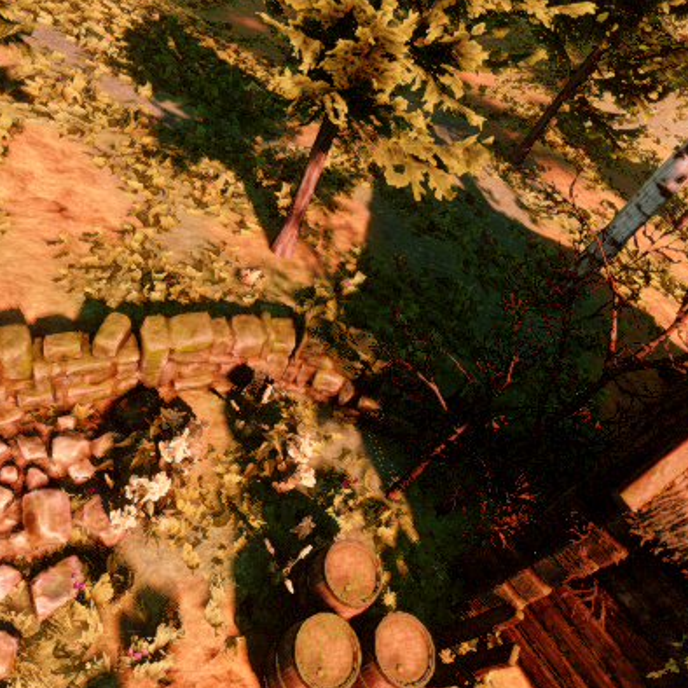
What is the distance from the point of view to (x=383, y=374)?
7.48m

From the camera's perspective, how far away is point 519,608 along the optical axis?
6251 millimetres

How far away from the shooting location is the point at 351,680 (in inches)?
202

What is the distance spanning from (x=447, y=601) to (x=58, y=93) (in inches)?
430

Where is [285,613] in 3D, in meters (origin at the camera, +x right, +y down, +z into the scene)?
(-0.64, 2.86, 6.22)

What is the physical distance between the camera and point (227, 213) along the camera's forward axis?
10.1m

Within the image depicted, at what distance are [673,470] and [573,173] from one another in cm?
1588

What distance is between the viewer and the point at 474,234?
12983 millimetres

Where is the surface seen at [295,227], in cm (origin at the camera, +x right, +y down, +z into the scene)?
(-84, -203, 946)

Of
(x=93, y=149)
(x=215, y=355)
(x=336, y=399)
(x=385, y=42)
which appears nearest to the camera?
(x=385, y=42)

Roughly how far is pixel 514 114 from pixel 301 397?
1651cm

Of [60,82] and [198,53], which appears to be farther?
[198,53]

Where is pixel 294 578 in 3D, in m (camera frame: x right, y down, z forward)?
(-0.55, 2.51, 6.26)

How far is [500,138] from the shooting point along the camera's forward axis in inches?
693

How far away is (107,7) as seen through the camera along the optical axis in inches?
583

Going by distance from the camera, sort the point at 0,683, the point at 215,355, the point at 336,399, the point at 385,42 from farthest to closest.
the point at 336,399 > the point at 215,355 > the point at 385,42 > the point at 0,683

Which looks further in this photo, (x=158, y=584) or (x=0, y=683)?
(x=158, y=584)

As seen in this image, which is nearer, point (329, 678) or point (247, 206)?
point (329, 678)

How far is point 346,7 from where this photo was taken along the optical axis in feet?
18.2

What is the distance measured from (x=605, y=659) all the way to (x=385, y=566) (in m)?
2.42

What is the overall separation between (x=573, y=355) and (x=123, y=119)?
1024cm

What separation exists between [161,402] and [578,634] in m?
5.38

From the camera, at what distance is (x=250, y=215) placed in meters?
10.4
